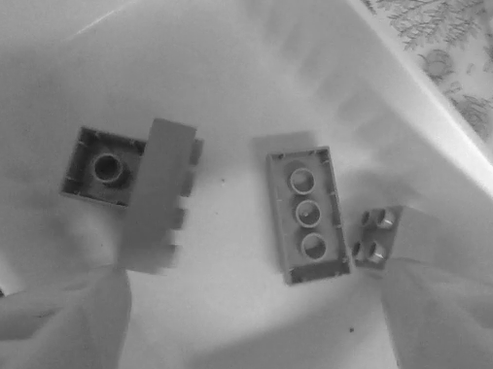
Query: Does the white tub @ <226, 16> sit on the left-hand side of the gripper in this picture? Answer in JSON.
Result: {"answer": true}
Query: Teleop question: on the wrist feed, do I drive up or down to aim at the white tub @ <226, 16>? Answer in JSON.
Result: {"answer": "up"}
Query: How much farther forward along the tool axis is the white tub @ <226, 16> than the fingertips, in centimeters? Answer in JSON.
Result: {"answer_cm": 15.4}
